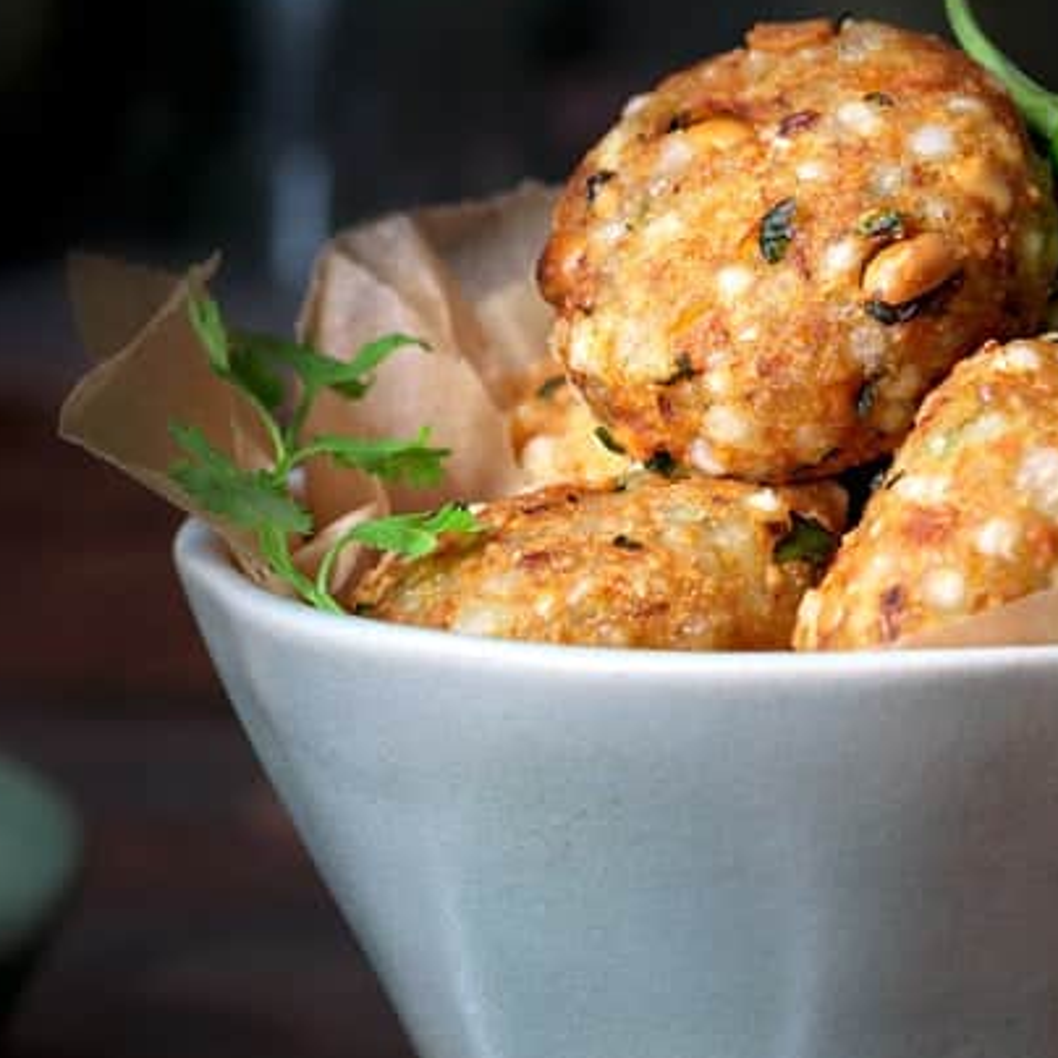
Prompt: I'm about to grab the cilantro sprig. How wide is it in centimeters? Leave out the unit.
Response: 2.9

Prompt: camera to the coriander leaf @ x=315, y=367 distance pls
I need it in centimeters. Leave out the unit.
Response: 64.8

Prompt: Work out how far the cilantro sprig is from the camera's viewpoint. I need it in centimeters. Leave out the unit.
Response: 65.1

